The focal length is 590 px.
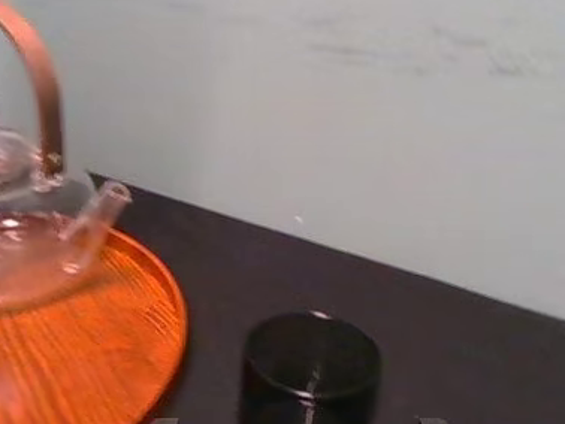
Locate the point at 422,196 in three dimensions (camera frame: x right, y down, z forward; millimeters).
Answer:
(112, -12, 474)

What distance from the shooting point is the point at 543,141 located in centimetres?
42.0

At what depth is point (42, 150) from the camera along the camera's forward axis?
35.6 centimetres

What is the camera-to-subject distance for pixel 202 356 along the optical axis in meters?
0.357

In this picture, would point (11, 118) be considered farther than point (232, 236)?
Yes

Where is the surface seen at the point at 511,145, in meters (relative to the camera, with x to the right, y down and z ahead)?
(0.166, -0.048, 0.431)

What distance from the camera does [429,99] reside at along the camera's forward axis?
17.73 inches

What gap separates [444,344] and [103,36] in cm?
43.0

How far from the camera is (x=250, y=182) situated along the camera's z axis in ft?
1.806

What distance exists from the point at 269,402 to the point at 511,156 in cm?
27.8

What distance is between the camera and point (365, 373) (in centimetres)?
29.2

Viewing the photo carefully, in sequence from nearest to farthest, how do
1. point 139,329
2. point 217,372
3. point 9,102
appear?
point 217,372 → point 139,329 → point 9,102

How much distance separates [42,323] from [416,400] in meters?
0.237

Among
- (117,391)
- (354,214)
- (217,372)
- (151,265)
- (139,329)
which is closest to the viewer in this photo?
(117,391)

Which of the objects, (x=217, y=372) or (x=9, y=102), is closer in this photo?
(x=217, y=372)

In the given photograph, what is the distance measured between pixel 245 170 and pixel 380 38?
0.558 ft

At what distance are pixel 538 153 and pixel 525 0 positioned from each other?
0.338 feet

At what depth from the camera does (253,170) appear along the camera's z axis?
0.545 m

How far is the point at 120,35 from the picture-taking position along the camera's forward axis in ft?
1.889

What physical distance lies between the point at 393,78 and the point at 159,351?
268 mm

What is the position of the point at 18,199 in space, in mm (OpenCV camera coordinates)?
(-162, -8, 361)

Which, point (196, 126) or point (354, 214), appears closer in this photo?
point (354, 214)

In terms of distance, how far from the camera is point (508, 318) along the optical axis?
43.3 cm
